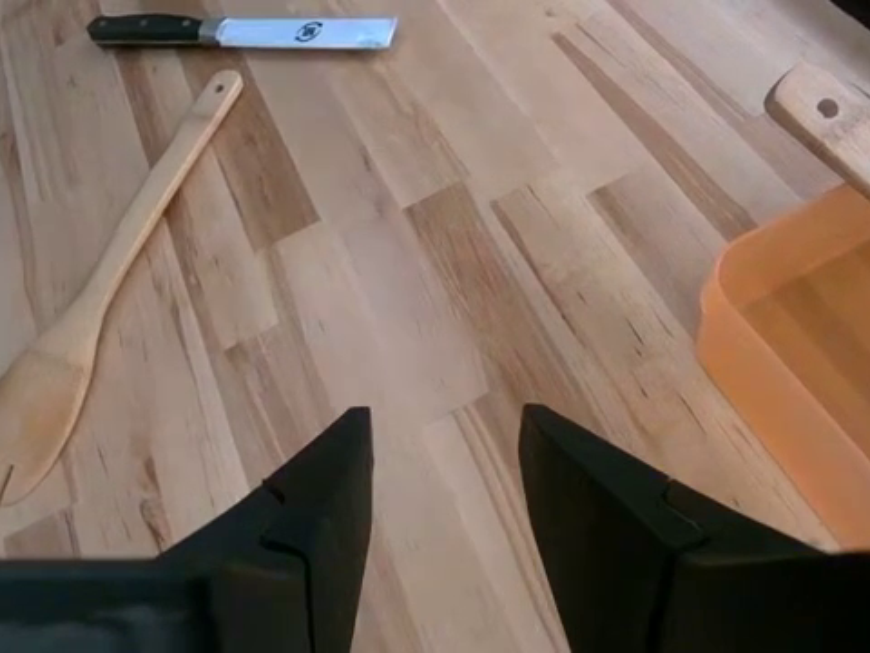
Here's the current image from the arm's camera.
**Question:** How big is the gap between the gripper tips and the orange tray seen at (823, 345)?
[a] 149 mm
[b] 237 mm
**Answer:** [b]

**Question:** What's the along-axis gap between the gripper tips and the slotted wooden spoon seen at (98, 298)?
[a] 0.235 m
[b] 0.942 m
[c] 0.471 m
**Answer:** [a]

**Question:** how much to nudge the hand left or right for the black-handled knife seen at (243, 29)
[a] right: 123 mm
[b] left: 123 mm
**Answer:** [b]

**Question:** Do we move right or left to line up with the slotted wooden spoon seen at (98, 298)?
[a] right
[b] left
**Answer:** [b]

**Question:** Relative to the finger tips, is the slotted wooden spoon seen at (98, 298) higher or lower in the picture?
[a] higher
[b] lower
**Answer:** [a]

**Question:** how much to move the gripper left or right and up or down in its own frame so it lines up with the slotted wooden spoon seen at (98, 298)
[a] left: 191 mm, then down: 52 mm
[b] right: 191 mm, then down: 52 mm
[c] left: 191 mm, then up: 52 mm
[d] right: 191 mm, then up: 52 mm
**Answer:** [a]

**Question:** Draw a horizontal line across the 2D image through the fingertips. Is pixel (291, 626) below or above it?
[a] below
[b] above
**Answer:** [a]

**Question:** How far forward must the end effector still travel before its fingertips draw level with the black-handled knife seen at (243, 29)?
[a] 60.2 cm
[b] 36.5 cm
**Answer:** [b]

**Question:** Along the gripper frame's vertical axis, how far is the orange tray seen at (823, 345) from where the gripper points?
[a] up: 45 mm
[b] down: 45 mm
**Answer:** [b]

